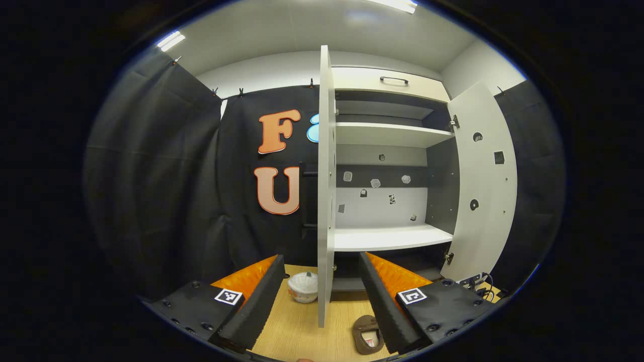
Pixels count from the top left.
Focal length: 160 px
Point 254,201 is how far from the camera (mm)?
965 mm.

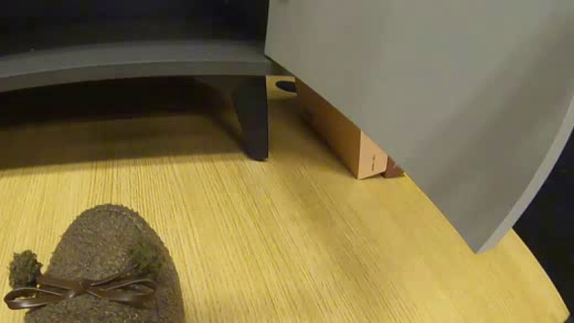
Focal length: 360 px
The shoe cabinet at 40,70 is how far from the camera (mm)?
240 mm.

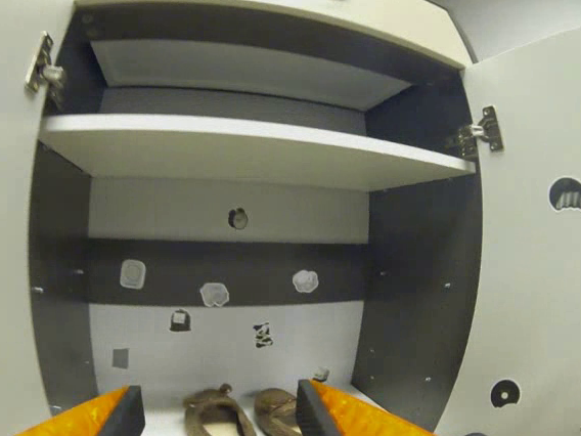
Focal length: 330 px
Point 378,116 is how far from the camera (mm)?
575 mm.

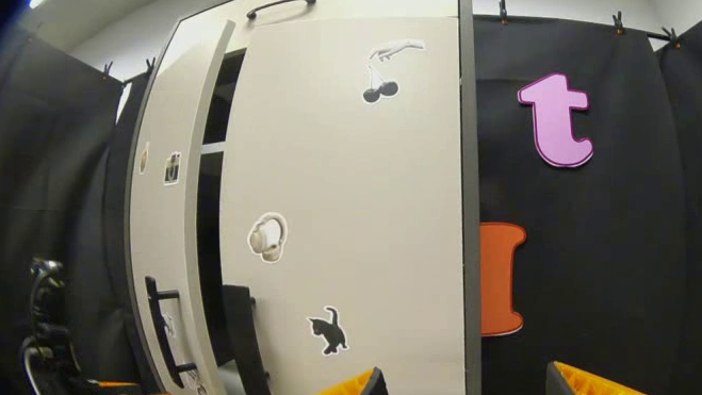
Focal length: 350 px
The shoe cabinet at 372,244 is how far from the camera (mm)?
337 mm.

